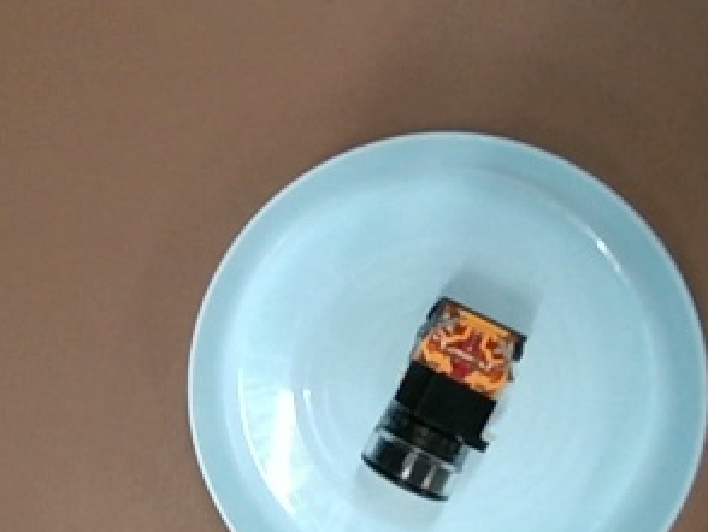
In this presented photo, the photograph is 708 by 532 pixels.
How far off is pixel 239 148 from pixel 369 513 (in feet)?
0.486

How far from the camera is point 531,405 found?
0.349 metres

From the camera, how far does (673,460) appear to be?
0.338 m

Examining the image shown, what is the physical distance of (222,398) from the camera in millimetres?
350

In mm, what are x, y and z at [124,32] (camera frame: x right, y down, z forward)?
(-90, -91, 363)

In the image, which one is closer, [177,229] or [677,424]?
[677,424]

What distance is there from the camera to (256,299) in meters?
0.351

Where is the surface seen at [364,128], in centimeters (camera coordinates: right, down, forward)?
(0.4, -5.2, 35.8)

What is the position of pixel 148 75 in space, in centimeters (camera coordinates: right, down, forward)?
(-8.0, -7.4, 36.2)

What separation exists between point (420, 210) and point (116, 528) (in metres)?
0.171

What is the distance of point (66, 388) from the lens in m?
0.363

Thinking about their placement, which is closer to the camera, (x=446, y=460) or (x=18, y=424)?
(x=446, y=460)

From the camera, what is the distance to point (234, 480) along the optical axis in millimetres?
347

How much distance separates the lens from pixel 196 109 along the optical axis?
361mm

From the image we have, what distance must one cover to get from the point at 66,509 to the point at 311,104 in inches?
7.30

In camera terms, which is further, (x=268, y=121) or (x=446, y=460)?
(x=268, y=121)

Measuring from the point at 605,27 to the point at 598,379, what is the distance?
0.430 ft

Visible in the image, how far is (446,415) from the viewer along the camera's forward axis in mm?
325

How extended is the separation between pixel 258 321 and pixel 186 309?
0.031 m

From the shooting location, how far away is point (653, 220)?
1.156ft
